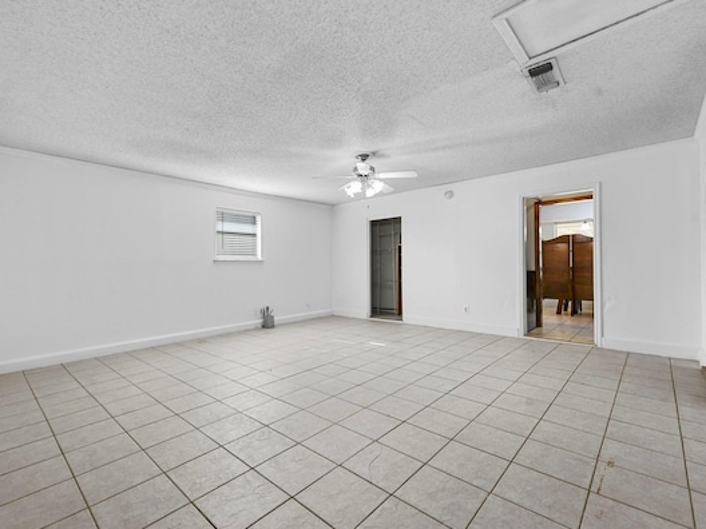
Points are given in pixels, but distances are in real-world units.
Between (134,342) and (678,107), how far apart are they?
661cm

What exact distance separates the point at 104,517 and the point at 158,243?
4065 mm

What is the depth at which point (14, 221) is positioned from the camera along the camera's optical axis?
357 cm

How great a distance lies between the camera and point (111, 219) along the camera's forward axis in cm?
438

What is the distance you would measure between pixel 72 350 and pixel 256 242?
3.28 meters

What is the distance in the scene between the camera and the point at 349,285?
7.62 metres

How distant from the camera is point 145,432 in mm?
2316

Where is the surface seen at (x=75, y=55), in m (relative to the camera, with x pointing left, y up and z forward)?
(1.80, 1.35, 2.07)

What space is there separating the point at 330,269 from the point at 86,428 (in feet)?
19.1

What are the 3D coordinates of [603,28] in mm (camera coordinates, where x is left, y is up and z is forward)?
(-1448, 1380, 2153)

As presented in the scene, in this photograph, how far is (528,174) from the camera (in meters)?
5.36

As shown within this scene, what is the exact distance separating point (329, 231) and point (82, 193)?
15.5ft

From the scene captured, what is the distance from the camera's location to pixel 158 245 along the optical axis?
4870mm

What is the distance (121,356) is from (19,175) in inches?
96.1

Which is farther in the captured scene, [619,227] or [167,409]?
[619,227]

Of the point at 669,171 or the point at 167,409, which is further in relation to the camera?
the point at 669,171

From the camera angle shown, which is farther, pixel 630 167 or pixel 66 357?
pixel 630 167

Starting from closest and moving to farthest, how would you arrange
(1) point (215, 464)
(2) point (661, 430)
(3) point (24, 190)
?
(1) point (215, 464) < (2) point (661, 430) < (3) point (24, 190)

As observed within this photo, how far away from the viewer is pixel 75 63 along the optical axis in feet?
7.07

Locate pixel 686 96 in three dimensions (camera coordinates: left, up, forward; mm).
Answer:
(-2807, 1426, 3193)

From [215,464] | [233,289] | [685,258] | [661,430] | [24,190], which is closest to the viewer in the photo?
[215,464]

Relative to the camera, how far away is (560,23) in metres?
2.10

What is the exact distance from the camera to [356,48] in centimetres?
218
